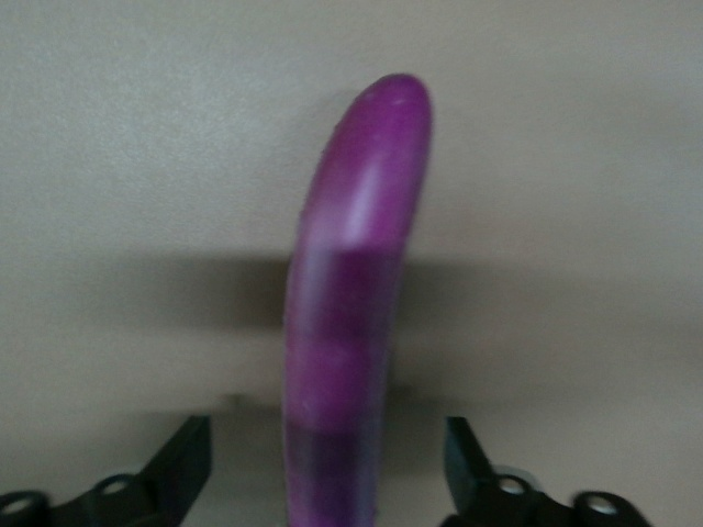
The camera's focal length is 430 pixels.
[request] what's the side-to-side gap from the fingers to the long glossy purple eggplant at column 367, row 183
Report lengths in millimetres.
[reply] Right: 14 mm.
